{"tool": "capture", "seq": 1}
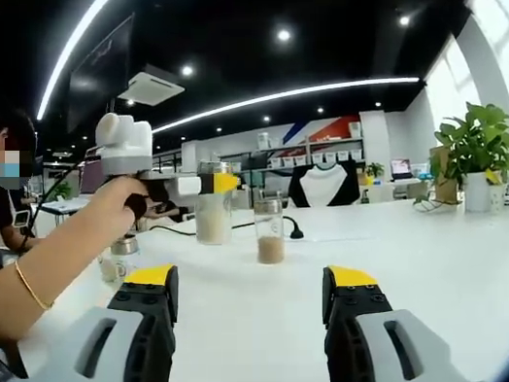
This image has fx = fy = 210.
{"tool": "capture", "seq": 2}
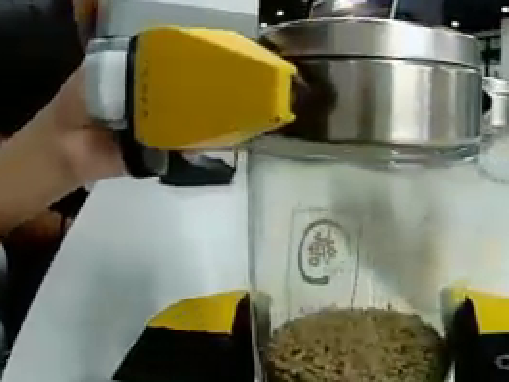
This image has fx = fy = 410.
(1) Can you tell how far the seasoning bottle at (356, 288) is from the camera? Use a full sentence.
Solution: Judging by eye, the seasoning bottle at (356, 288) is 0.08 m from the camera.
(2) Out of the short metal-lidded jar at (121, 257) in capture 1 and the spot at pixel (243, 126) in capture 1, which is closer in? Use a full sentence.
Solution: Looking at the short metal-lidded jar at (121, 257) in capture 1 and the spot at pixel (243, 126) in capture 1, the camera sits closer to the short metal-lidded jar at (121, 257) in capture 1.
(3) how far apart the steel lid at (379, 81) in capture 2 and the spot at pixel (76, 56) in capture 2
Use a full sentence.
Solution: From the steel lid at (379, 81) in capture 2 to the spot at pixel (76, 56) in capture 2 it is 0.67 m.
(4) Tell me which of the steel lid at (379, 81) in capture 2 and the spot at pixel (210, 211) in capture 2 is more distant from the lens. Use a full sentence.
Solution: Of the steel lid at (379, 81) in capture 2 and the spot at pixel (210, 211) in capture 2, the more distant from the viewpoint is the spot at pixel (210, 211) in capture 2.
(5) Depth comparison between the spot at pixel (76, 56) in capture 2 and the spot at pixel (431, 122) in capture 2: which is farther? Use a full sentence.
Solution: Of the spot at pixel (76, 56) in capture 2 and the spot at pixel (431, 122) in capture 2, the camera is farther from the spot at pixel (76, 56) in capture 2.
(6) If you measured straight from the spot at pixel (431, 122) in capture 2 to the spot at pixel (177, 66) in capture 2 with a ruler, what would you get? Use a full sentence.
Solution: The straight-line distance between the spot at pixel (431, 122) in capture 2 and the spot at pixel (177, 66) in capture 2 is 0.05 m.
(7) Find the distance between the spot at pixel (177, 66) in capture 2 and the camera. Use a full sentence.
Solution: The spot at pixel (177, 66) in capture 2 is at a depth of 0.08 m.
